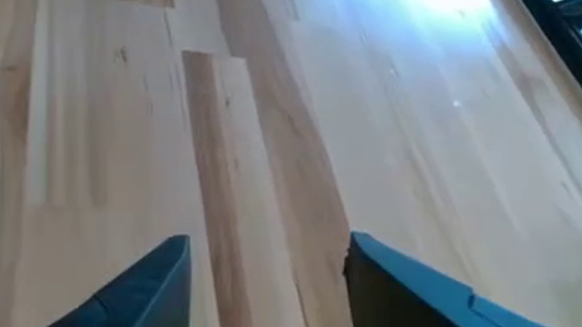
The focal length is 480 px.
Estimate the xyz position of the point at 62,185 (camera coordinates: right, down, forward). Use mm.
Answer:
(-110, 11, 219)

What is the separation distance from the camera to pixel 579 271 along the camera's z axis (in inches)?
13.75

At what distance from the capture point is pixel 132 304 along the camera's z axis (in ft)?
0.219

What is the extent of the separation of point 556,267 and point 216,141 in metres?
0.243

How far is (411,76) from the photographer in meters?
0.396

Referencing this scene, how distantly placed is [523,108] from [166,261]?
422 mm

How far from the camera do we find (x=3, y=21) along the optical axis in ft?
0.837

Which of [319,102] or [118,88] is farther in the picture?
[319,102]

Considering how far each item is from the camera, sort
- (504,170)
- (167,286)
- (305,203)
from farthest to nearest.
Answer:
(504,170)
(305,203)
(167,286)

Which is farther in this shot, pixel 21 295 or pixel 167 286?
pixel 21 295

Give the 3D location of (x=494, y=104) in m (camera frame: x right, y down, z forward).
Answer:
(0.166, -0.049, 0.423)

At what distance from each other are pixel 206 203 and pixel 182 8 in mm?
153

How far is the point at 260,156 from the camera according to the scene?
0.928ft

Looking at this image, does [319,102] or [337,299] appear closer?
[337,299]

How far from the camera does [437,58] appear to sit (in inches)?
16.82

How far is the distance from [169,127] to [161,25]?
0.084m

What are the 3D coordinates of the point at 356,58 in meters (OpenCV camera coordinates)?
(0.049, -0.080, 0.378)

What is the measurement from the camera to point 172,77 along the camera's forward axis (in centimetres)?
28.7

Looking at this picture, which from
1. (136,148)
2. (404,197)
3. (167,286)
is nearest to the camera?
(167,286)

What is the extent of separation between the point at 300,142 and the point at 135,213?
0.117 m

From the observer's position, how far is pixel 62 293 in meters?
0.193

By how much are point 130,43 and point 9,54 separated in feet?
0.231

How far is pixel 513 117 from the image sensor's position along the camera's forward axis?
424 mm
